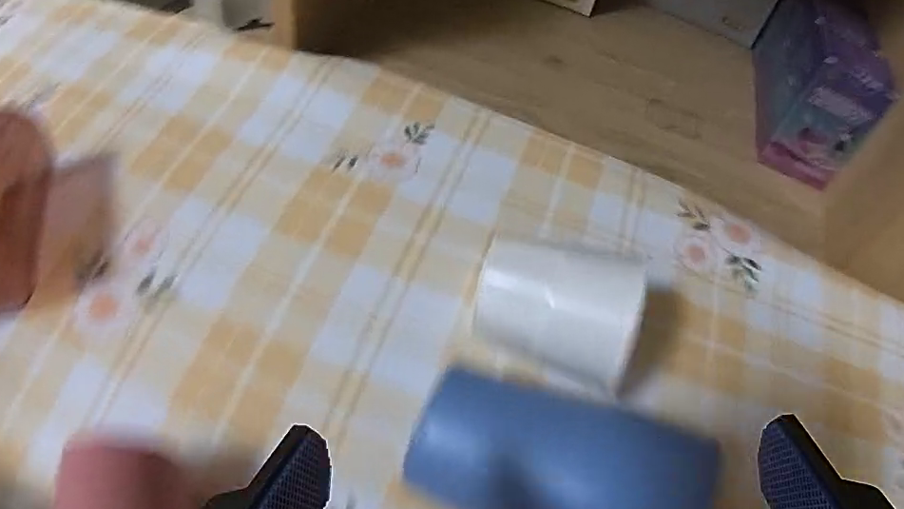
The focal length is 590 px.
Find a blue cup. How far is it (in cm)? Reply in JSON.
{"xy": [604, 489], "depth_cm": 18.3}
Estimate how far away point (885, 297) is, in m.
0.36
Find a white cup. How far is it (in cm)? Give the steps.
Pixel: (561, 304)
Endpoints: (476, 290), (639, 329)
Span in pixels = √((639 - 476)² + (329 - 290)²) = 168 px
Physical span ≈ 6.8 cm
Distance = focal length · physical span / span in pixels = 590 · 6.8 / 168 = 23.9 cm
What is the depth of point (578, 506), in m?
0.18
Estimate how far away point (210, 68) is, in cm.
32.7
